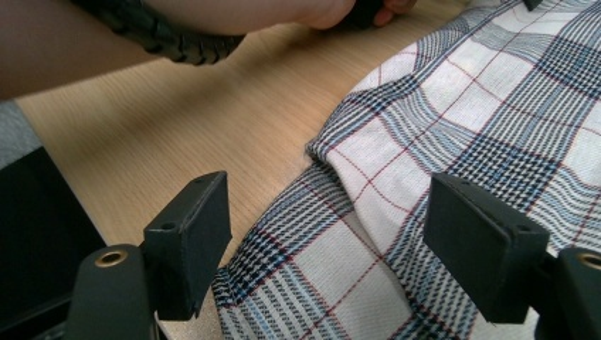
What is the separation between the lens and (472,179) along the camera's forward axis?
0.436ft

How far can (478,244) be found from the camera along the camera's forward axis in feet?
0.229

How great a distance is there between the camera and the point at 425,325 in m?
0.101

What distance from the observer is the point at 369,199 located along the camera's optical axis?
0.412 ft

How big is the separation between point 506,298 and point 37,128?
0.198 metres

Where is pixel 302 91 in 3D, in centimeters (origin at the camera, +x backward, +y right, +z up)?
(-16.9, 0.1, 4.3)

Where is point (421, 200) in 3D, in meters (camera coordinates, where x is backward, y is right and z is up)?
(-0.128, 0.051, -0.013)

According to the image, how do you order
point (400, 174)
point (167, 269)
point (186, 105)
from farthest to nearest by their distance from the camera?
1. point (186, 105)
2. point (400, 174)
3. point (167, 269)

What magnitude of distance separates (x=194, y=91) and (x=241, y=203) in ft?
0.254

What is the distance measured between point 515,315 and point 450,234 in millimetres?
22

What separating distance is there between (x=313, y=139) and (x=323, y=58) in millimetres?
70

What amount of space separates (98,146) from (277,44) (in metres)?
0.117

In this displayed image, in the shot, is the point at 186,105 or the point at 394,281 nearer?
the point at 394,281

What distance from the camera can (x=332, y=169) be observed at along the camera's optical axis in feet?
0.450

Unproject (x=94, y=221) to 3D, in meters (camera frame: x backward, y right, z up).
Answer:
(-0.120, -0.080, -0.020)

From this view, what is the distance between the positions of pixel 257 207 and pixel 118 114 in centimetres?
9.3

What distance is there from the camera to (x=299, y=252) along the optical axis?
11.5cm

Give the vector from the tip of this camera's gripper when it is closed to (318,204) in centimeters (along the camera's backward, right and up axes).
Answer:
(-1.5, -0.1, -0.8)

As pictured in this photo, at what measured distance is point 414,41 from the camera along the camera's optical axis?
20.0 centimetres

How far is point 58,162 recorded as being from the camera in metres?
0.138

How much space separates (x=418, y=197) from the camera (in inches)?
5.08

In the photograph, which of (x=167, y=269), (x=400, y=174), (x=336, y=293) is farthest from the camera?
(x=400, y=174)

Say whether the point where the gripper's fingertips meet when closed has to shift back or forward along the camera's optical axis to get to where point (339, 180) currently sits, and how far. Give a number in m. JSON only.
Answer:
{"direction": "forward", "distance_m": 0.022}

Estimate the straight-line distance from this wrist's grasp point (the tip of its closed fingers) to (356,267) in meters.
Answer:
0.031

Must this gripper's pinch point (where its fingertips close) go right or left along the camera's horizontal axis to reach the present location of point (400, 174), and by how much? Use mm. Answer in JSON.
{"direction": "right", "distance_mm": 35}

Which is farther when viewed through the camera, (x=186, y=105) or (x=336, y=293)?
(x=186, y=105)
